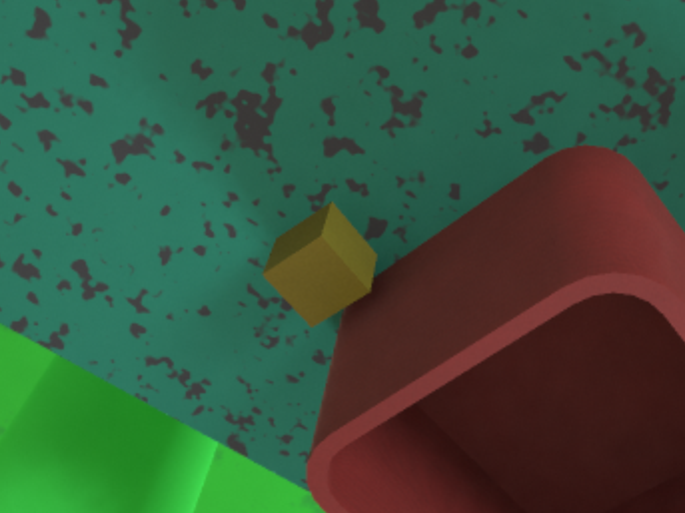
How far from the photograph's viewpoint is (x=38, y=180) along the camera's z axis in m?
0.270

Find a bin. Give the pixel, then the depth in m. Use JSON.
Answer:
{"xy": [578, 438], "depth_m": 0.286}

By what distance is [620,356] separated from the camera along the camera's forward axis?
270mm

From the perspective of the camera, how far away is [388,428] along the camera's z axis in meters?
0.265

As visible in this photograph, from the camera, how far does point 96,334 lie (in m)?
0.293

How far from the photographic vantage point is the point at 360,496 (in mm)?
235

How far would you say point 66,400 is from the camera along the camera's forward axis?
41.8 cm

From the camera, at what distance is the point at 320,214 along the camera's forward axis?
0.258m

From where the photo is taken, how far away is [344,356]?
24.4 centimetres

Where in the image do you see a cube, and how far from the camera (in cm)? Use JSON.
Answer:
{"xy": [320, 264], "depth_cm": 24.8}
